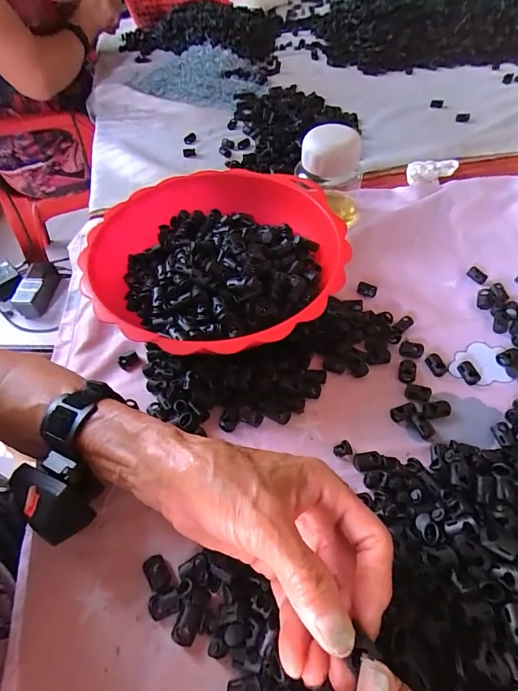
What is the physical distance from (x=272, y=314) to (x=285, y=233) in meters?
0.105

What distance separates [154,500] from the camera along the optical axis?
206 millimetres

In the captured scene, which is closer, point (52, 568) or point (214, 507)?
point (214, 507)

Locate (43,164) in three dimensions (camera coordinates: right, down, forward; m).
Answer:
(-0.452, -0.379, 0.761)

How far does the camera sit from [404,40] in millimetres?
741

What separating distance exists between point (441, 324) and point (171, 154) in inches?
17.95

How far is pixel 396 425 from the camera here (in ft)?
1.021

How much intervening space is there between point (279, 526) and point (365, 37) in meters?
0.922

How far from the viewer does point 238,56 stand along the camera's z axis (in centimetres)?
71.0

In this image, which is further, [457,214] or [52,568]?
[457,214]

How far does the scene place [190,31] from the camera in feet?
2.468

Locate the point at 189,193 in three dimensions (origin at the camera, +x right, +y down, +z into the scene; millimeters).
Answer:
(-77, -167, 407)

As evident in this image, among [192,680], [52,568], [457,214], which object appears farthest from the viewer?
[457,214]

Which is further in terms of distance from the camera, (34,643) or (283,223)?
(283,223)

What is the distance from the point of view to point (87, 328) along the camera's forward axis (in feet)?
1.225

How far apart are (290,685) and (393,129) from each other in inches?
28.24

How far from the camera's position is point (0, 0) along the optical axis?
578mm

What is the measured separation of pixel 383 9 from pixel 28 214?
884mm

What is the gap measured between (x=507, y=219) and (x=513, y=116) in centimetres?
31.4

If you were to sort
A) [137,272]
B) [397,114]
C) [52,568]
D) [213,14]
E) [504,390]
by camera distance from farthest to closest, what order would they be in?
1. [213,14]
2. [397,114]
3. [137,272]
4. [504,390]
5. [52,568]

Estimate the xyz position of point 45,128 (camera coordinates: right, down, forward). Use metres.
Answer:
(-0.427, -0.433, 0.726)

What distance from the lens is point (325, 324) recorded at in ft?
1.157

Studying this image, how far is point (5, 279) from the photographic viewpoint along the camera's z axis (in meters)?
0.824
